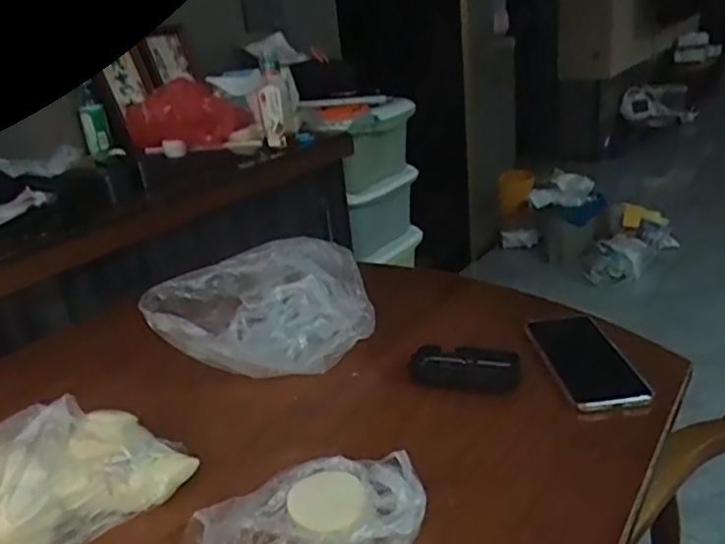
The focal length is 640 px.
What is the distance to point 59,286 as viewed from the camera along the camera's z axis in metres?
0.969

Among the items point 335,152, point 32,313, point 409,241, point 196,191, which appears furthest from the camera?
point 409,241

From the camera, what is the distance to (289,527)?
48.1 centimetres

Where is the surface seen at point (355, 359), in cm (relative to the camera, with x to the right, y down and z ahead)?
(-0.8, 9.9, 72.7)

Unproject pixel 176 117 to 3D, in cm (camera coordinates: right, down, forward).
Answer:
(-36.5, -30.3, 126.2)

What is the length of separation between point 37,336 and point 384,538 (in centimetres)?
71.6

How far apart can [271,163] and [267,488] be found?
96.8 cm

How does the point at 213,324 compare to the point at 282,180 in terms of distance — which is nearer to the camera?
the point at 213,324

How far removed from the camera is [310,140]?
1461 millimetres

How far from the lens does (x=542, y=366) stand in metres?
0.667

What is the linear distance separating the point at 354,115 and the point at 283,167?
272 millimetres

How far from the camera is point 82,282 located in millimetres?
992

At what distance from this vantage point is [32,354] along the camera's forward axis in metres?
0.962

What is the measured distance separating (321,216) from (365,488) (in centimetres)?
105.9

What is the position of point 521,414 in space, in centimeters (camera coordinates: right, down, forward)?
(15.7, 14.1, 63.6)

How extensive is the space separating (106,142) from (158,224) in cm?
26.5

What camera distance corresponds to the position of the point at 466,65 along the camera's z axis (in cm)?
279.0

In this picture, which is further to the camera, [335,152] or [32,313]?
[335,152]

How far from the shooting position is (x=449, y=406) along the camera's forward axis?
2.176ft

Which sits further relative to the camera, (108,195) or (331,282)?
(108,195)

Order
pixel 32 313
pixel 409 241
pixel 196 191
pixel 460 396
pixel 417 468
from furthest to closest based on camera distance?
pixel 409 241 > pixel 196 191 > pixel 32 313 > pixel 460 396 > pixel 417 468

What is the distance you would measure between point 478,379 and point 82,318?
2.132 feet

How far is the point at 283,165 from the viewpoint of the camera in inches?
56.13
